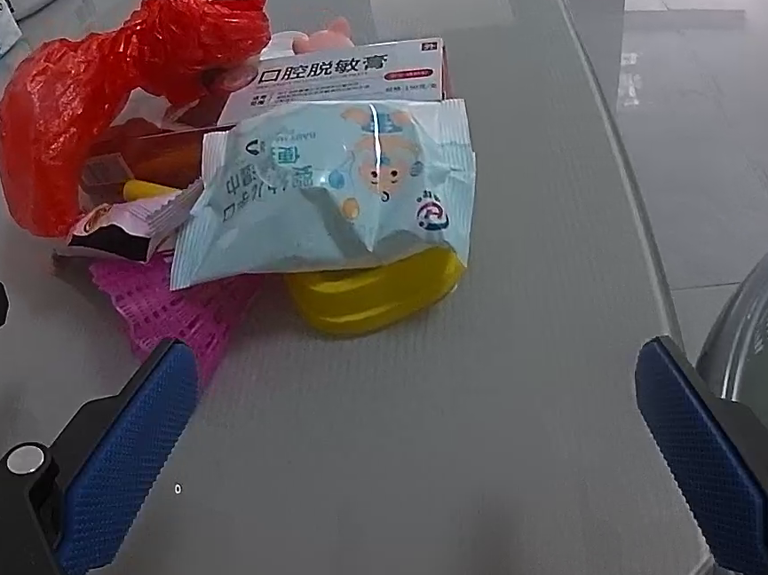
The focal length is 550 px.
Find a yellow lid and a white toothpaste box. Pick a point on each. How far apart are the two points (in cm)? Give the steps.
Yellow lid: pixel (377, 292), depth ≈ 17.9 cm
White toothpaste box: pixel (351, 78), depth ≈ 24.6 cm
Difference in the image plane ≈ 8.9 cm
Depth difference = 24.6 - 17.9 = 6.7 cm
Total distance = √(difference in the image plane² + depth difference²) = √(8.9² + 6.7²) = 11.1 cm
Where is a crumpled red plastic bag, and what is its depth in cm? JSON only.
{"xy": [76, 114], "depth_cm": 18.6}
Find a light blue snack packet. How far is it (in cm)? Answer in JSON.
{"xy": [334, 185], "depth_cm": 16.4}
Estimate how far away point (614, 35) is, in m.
1.650
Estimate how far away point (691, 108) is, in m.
1.361
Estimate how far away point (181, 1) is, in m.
0.212
